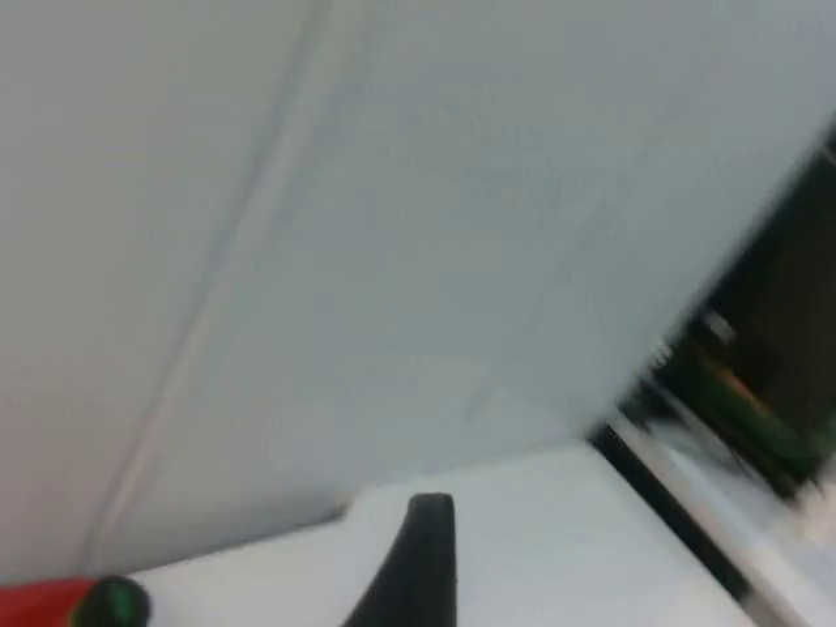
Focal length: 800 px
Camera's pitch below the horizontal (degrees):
25
